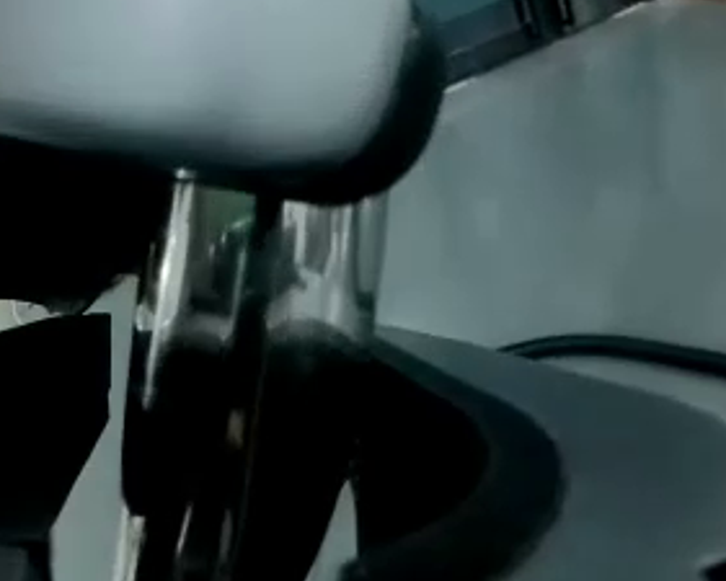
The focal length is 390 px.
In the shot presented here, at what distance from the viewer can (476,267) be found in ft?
3.602

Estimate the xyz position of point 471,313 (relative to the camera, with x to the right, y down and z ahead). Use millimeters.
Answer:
(253, 59, 1003)

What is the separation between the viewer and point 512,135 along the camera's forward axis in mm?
1477

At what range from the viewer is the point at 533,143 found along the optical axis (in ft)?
4.587

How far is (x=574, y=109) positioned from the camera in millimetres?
1463

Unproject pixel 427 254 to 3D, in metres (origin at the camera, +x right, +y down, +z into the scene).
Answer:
(0.183, -0.097, 1.178)

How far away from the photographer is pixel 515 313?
3.164 feet

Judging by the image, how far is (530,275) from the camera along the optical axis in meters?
1.028

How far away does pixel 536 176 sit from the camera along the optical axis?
4.172 feet

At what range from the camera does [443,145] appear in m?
1.578

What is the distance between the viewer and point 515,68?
6.205 feet
